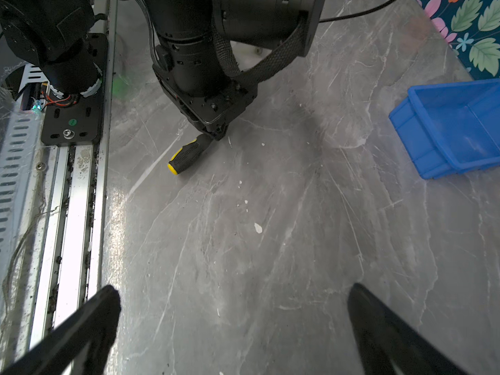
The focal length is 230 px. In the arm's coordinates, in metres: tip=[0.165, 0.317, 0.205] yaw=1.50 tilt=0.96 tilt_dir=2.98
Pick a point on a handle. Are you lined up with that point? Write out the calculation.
Handle: at (186, 154)
Spot straight below the gripper: (202, 293)
Error right in the picture ≈ -0.029 m
Error up in the picture ≈ 0.153 m
Picture right, in the arm's axes = (cos(yaw), sin(yaw)) = (cos(1.50), sin(1.50)) = (0.071, 0.997)
Picture up, in the arm's axes = (-sin(yaw), cos(yaw)) = (-0.997, 0.071)
Move = error right × picture right + error up × picture up = -0.029 × (0.071, 0.997) + 0.153 × (-0.997, 0.071) = (-0.155, -0.018) m
New position = tip + move = (0.165, 0.317) + (-0.155, -0.018) = (0.010, 0.299) m
Distance to move = √((-0.155)² + (-0.018)²) = 0.156 m
Lined up (within 0.02 m)? 0.156 ≥ 0.02, so no
